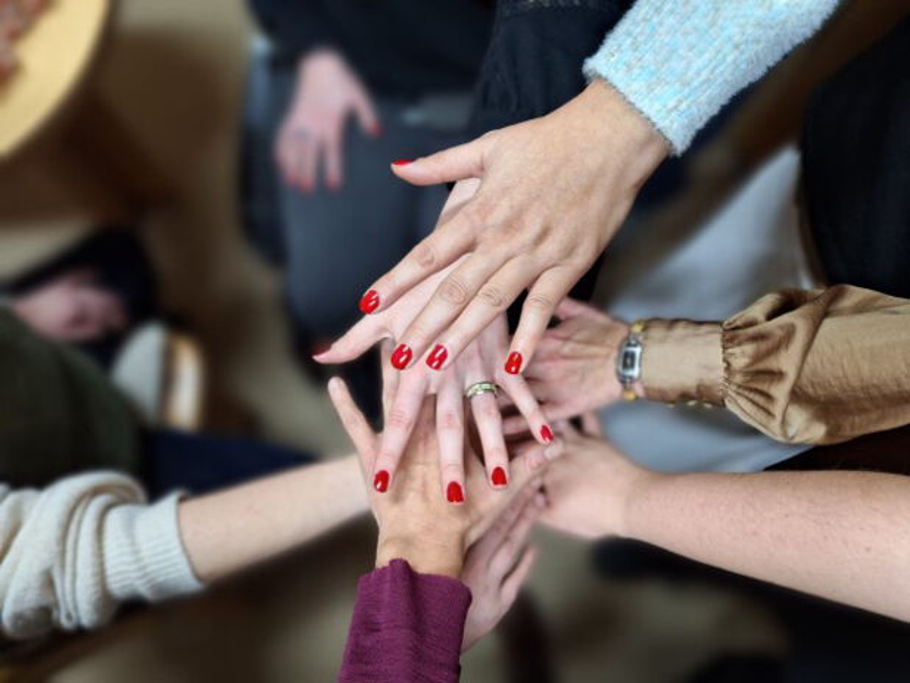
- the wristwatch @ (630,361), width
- 2 centimeters.
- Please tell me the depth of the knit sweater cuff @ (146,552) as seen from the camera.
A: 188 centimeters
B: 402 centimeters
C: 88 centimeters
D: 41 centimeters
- C
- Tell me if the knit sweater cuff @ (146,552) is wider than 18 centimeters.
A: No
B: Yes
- A
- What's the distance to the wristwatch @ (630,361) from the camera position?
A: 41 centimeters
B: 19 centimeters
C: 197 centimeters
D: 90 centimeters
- D
